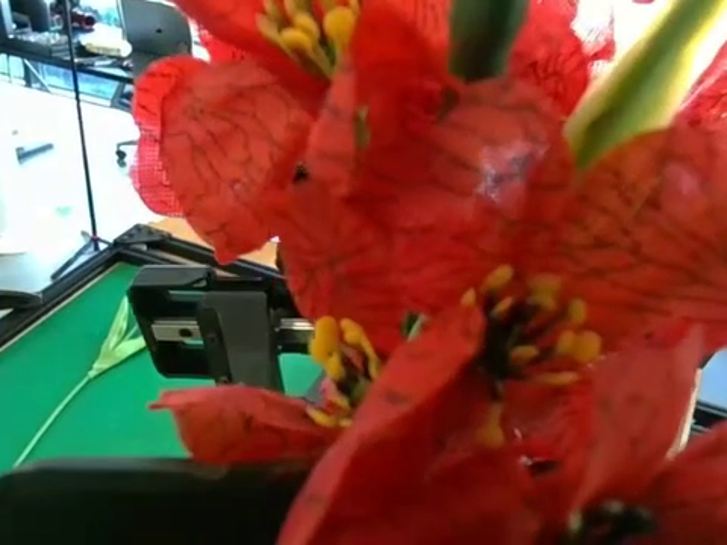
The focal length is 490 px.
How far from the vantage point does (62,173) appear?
279.2 centimetres

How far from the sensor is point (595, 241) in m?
0.071

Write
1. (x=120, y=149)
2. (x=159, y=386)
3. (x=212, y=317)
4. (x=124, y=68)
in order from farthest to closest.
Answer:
(x=120, y=149) > (x=124, y=68) > (x=159, y=386) > (x=212, y=317)

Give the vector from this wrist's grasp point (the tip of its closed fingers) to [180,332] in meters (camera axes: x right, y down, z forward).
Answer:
(-0.081, 0.005, 0.094)

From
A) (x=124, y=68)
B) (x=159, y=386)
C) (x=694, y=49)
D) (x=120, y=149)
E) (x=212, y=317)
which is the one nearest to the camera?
(x=694, y=49)

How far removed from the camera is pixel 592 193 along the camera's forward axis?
7.0 cm

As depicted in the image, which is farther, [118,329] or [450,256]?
[118,329]

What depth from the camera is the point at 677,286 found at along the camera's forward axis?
6.8 cm

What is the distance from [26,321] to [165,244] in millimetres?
225

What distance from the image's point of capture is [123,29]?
2199 mm

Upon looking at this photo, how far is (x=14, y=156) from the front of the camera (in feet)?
6.637

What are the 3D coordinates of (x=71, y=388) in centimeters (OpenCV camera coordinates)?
(-31.5, 12.5, 50.5)

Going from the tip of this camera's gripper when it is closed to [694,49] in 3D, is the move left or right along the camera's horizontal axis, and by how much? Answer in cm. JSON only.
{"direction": "right", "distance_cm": 4.1}

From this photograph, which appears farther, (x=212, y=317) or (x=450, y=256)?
(x=212, y=317)

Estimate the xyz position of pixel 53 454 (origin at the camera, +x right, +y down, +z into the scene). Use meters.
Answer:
(-0.292, 0.172, 0.439)

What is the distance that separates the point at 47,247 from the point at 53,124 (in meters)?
1.489

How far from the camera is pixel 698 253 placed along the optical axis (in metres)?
0.067

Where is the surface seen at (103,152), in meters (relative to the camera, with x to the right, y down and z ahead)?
(-1.697, -0.786, 3.088)

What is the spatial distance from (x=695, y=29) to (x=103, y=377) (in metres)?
0.586

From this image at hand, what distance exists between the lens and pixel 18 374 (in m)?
0.504

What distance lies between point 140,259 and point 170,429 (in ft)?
1.000

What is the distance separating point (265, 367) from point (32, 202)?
2.902 metres

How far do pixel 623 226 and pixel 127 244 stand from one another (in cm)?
75.7

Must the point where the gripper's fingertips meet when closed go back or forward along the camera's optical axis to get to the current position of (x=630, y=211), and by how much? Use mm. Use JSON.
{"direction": "back", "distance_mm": 41}

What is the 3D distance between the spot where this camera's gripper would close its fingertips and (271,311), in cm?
9.7

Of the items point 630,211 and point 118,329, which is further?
point 118,329

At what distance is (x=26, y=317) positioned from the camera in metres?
0.565
